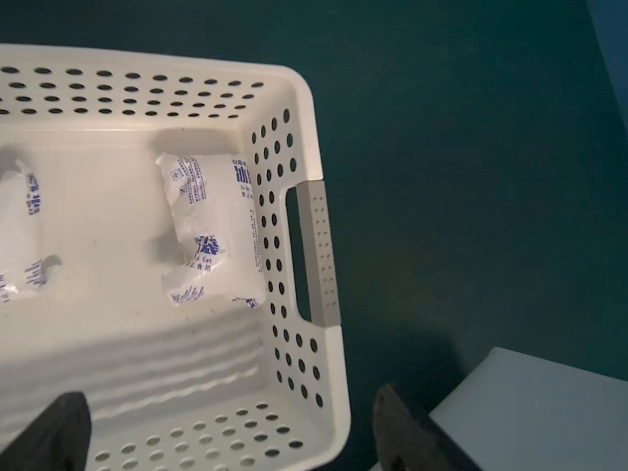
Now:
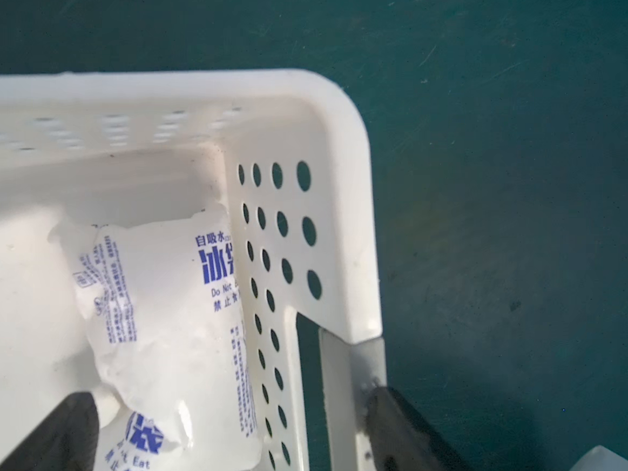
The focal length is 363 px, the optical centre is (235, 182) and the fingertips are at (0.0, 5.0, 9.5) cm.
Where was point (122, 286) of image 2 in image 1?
[198, 173]
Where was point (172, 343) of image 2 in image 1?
[223, 201]
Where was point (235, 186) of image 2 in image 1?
[249, 146]
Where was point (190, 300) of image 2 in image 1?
[230, 185]
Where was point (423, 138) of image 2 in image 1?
[356, 138]
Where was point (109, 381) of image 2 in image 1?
[187, 233]
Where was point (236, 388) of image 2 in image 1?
[253, 241]
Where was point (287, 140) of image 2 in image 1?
[277, 103]
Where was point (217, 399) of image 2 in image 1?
[244, 238]
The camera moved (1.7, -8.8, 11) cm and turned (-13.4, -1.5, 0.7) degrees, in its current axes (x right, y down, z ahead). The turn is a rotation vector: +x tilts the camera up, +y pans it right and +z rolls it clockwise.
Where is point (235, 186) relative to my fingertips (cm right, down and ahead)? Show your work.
Same point in image 1: (249, 146)
Lens distortion: small
Corrected for the turn = (249, 146) rotated by (13.4, 1.5, -0.7) degrees = (259, 56)
Disparity in y = 56 − 186 = -130 px
Pixels from centre = 56 − 182 = -126 px
Depth = (focal length × move down − pixels from centre × move ahead) / disparity = (363 × (-8.8) − (-126) × 11) / (-130) = (-3194.4 − (-1386)) / (-130) = -1808.4 / (-130) = 13.9 cm
Right of the camera = (x − centre x) × depth / focal length = (235 − 235) × 13.9 / 363 = 0.0 cm
Down from the camera = (y − centre y) × depth / focal length = (186 − 182) × 13.9 / 363 = 0.2 cm
Offset = (right, down, depth) − fingertips = (0.0, 0.2, 13.9) − (0.0, 5.0, 9.5) = (0.0, -4.8, 4.4) cm
Is that point where the fingertips would close? no
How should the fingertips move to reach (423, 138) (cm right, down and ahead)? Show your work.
Same point in image 1: (356, 138)
Lens distortion: small
Corrected for the turn = (356, 138) rotated by (13.4, 1.5, -0.7) degrees = (373, 45)
Disparity in y = 45 − 138 = -93 px
Pixels from centre = 45 − 182 = -137 px
Depth = (focal length × move down − pixels from centre × move ahead) / disparity = (363 × (-8.8) − (-137) × 11) / (-93) = (-3194.4 − (-1507)) / (-93) = -1687.4 / (-93) = 18.1 cm
Right of the camera = (x − centre x) × depth / focal length = (423 − 235) × 18.1 / 363 = 9.4 cm
Down from the camera = (y − centre y) × depth / focal length = (138 − 182) × 18.1 / 363 = -2.2 cm
Offset = (right, down, depth) − fingertips = (9.4, -2.2, 18.1) − (0.0, 5.0, 9.5) = (9.4, -7.2, 8.6) cm
Is that point where the fingertips would close? no
